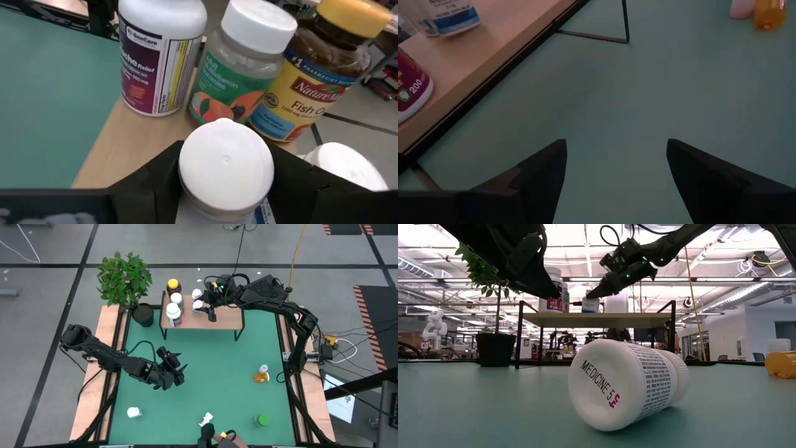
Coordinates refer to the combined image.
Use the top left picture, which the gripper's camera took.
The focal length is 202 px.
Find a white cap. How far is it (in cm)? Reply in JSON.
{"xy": [260, 26], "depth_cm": 12.5}
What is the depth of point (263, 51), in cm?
13.3
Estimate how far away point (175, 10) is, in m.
0.130
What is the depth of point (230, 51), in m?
0.137
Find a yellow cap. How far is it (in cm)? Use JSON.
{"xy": [354, 17], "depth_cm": 12.9}
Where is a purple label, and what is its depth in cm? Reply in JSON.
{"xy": [158, 50], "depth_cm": 13.9}
